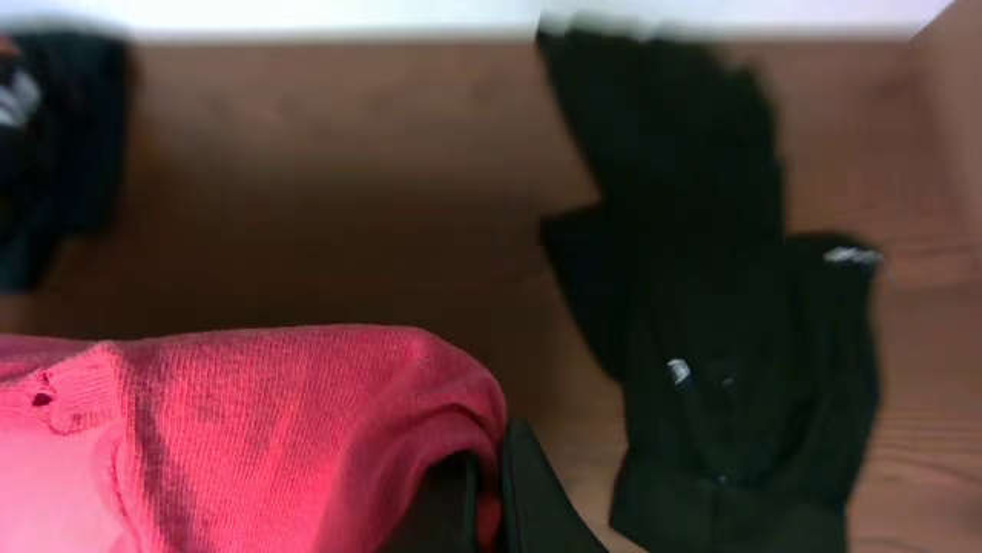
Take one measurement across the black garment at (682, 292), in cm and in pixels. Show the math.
Physical span ≈ 30.5 cm
Edges: (564, 294), (868, 289)
Span in the image = sqrt((868 - 564)^2 + (294 - 289)^2) = 304 px
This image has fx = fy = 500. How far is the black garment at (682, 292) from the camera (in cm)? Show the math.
Depth = focal length * physical span / span in the image = 500 * 30.5 / 304 = 50.2 cm
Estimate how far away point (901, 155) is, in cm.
55.5
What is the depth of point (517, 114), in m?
0.60
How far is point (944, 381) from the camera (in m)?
0.48
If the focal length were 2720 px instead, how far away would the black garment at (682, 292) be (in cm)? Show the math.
Depth = focal length * physical span / span in the image = 2720 * 30.5 / 304 = 272.9 cm
